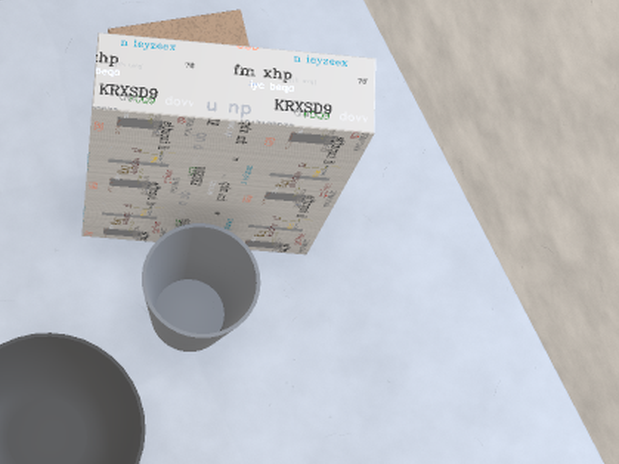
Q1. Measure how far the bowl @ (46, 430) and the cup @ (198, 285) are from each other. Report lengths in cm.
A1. In the real scene, the bowl @ (46, 430) and the cup @ (198, 285) are separated by 17.5cm, point to point.

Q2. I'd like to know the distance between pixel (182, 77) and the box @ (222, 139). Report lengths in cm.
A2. The 3D distance between pixel (182, 77) and the box @ (222, 139) comes to 5.5cm.

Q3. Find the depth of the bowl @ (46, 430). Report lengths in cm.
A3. The bowl @ (46, 430) is at a depth of 117.5cm.

